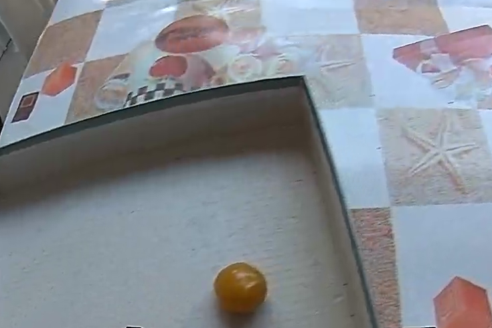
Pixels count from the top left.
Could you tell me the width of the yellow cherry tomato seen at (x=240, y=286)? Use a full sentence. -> From the image, the width of the yellow cherry tomato seen at (x=240, y=286) is estimated at 2.3 centimeters.
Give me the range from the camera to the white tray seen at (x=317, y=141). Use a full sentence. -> The estimated depth of the white tray seen at (x=317, y=141) from the camera is 19.3 centimeters.
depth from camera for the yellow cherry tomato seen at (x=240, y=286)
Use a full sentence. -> The depth of the yellow cherry tomato seen at (x=240, y=286) is 17.2 centimeters.
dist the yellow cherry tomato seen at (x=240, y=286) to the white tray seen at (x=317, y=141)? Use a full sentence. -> The direct distance between the yellow cherry tomato seen at (x=240, y=286) and the white tray seen at (x=317, y=141) works out to 7.7 centimeters.
